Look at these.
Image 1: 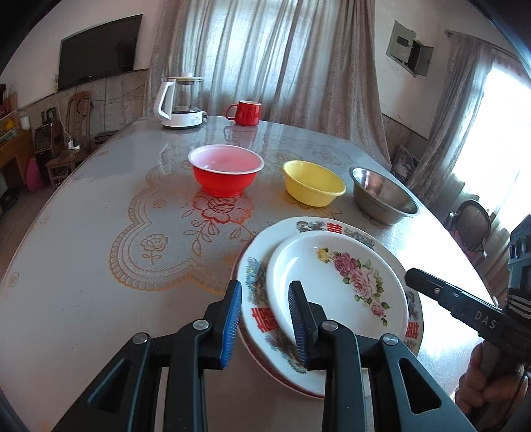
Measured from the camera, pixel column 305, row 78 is 1.408 m away.
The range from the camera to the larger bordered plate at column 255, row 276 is 0.166 m.
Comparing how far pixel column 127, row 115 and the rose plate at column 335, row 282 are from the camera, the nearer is the rose plate at column 335, row 282.
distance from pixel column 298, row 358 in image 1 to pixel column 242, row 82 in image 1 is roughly 1.885 m
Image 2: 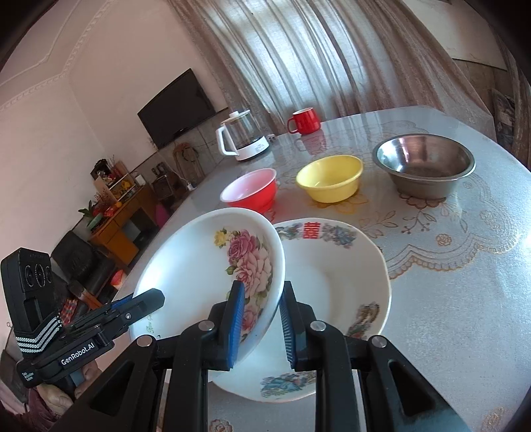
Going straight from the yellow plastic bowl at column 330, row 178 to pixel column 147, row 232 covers 3.139 m.
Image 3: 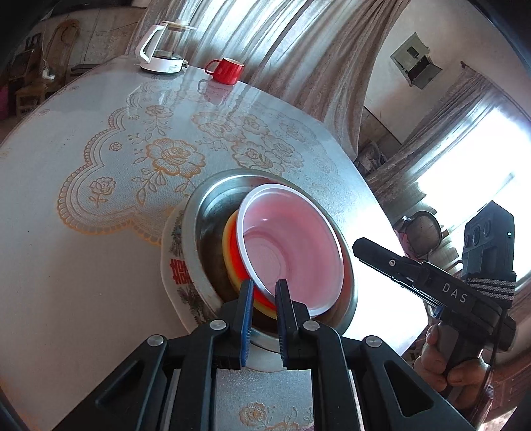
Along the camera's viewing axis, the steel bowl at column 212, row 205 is 0.158 m out.
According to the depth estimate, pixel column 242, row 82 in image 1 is 1.399 m from the camera.
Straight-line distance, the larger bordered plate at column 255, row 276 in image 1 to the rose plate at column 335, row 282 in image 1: 0.093 m.
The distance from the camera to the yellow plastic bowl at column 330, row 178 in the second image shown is 0.348 m.
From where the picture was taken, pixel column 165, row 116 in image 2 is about 1.918 m away.
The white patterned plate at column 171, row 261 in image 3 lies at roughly 0.142 m from the camera.
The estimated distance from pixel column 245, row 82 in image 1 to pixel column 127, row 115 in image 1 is 1.166 m.
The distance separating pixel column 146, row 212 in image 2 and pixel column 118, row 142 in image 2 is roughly 1.195 m.
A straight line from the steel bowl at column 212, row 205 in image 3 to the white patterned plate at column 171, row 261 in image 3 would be 0.054 m long.
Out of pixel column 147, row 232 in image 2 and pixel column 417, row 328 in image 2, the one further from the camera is pixel column 147, row 232 in image 2.
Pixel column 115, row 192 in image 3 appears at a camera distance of 0.180 m.
